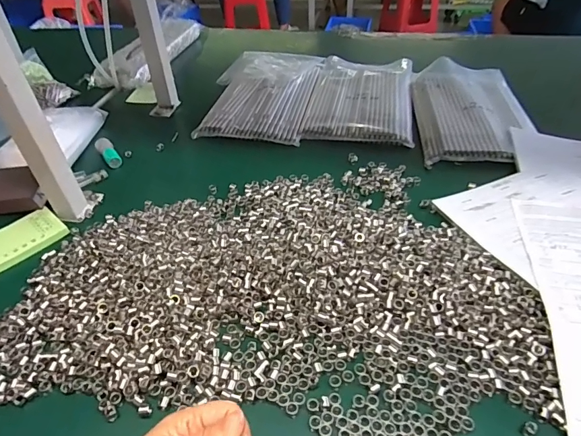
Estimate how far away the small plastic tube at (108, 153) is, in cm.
64.8
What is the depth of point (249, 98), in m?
0.778
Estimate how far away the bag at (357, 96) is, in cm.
76.9
